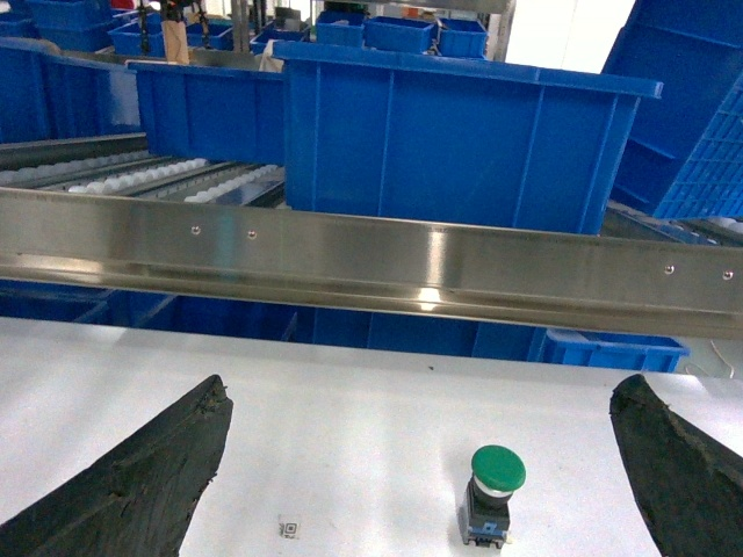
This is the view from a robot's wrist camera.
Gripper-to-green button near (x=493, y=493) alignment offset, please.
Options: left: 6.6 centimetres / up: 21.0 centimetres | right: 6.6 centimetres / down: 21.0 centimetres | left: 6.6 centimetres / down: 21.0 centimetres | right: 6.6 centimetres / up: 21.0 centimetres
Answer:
right: 6.6 centimetres / down: 21.0 centimetres
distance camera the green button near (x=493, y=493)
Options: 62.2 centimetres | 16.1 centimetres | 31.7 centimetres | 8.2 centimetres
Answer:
31.7 centimetres
